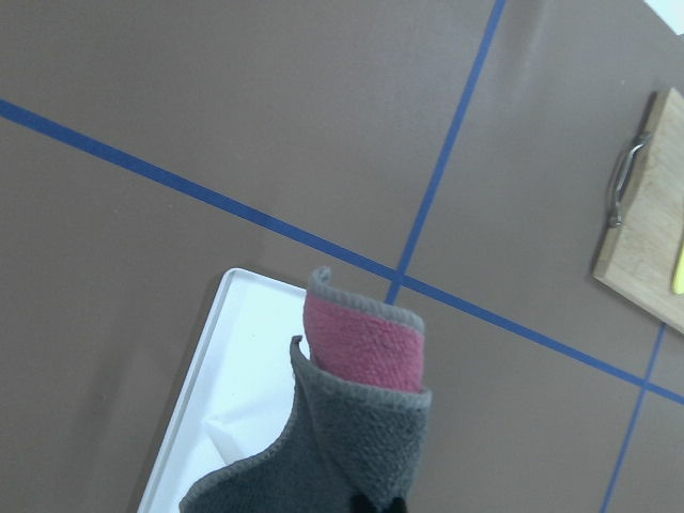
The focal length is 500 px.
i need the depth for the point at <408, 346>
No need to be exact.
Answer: 12 cm
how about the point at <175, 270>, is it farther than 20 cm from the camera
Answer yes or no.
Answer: yes
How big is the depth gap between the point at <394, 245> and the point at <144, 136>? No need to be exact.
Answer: 10 cm
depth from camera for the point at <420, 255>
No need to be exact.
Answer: 45 cm
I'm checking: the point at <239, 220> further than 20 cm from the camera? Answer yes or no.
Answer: yes
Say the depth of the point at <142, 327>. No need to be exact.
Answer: 35 cm
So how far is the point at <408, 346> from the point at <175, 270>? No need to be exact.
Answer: 28 cm
